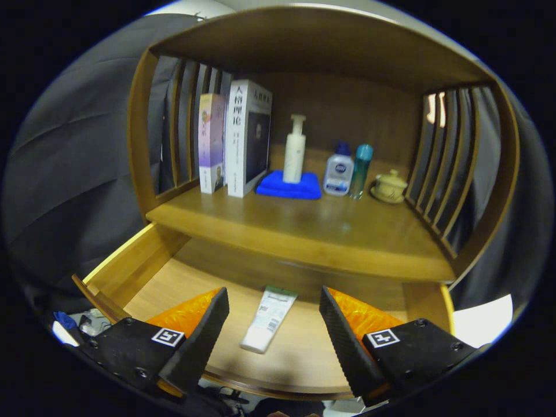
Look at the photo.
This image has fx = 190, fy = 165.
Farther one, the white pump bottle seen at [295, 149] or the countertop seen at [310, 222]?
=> white pump bottle
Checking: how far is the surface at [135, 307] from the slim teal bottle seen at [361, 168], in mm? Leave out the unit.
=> 542
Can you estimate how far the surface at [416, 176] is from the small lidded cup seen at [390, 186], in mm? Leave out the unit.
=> 108
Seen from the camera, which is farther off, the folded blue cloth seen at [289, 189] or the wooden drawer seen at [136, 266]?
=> folded blue cloth
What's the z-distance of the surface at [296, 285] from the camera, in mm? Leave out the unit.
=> 303
